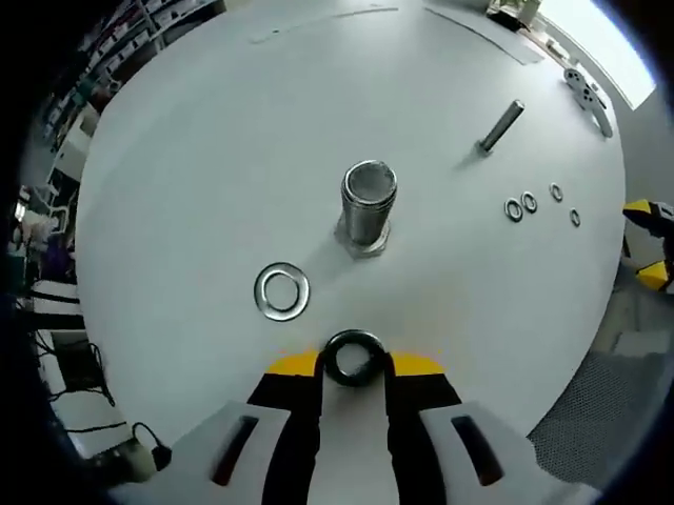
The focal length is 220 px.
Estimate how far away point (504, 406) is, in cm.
11.3
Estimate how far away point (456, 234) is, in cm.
13.6
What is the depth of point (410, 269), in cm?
13.3
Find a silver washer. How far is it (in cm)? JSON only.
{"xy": [289, 270], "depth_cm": 13.3}
